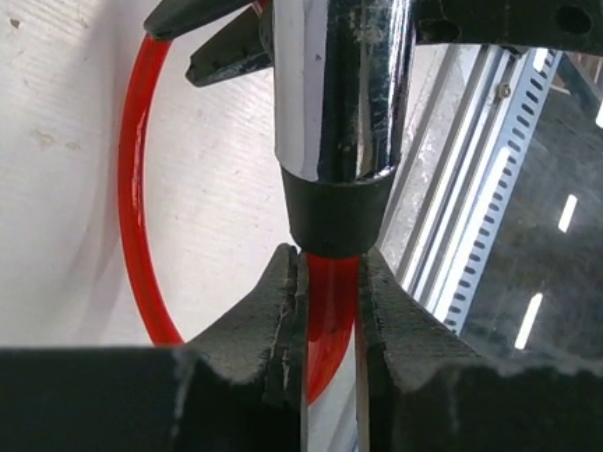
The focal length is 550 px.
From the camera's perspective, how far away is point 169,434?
0.041 meters

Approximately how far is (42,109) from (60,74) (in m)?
0.019

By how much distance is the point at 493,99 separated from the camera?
40.8 cm

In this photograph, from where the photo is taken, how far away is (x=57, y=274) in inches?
10.99

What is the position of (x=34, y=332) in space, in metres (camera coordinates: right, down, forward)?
(-0.131, 0.052, 0.280)

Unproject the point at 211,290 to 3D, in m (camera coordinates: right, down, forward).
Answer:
(-0.051, 0.037, 0.322)

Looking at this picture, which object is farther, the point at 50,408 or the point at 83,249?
the point at 83,249

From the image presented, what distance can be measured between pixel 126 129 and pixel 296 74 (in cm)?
19.4

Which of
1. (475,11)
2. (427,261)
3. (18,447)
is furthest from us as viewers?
(427,261)

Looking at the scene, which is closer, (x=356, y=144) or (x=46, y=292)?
(x=356, y=144)

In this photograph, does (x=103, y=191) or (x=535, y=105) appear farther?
(x=535, y=105)

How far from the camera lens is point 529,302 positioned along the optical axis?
0.479 meters

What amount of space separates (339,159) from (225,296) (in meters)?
0.237

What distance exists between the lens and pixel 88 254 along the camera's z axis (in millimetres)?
285

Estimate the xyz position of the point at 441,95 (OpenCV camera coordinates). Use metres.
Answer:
(0.101, -0.094, 0.383)

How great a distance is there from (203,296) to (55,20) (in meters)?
0.162

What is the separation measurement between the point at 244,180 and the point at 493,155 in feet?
0.692

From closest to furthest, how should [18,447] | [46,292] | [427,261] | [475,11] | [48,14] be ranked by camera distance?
[18,447]
[475,11]
[48,14]
[46,292]
[427,261]

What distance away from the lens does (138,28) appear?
10.75 inches

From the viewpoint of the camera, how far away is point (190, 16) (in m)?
0.146

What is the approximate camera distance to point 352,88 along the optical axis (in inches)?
3.72

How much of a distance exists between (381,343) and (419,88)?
319mm

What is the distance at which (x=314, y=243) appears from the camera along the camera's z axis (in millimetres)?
118
